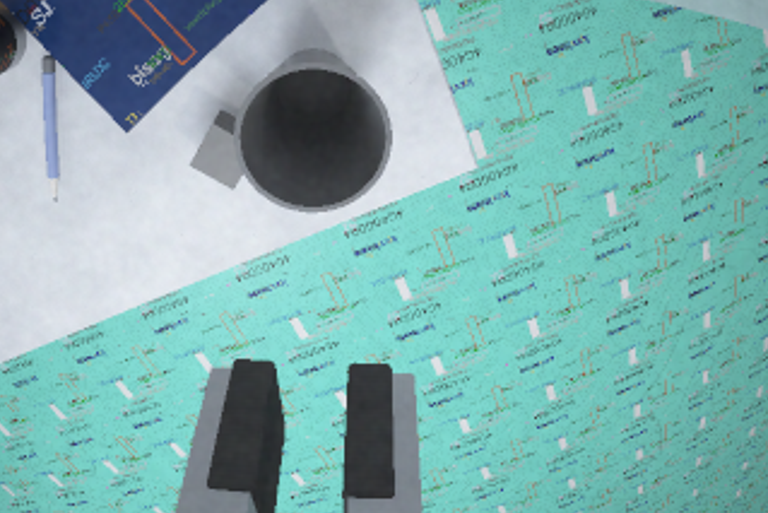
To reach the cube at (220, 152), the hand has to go left.
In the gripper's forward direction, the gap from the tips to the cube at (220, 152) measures 23 cm.
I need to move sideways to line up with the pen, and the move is 21 cm left.
